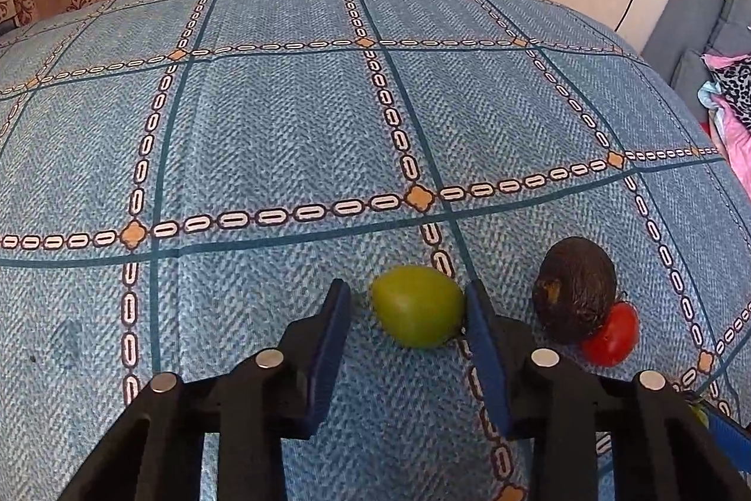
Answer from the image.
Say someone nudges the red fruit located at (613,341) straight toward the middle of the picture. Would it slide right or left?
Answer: left
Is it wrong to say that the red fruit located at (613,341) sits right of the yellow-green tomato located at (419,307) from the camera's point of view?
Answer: no
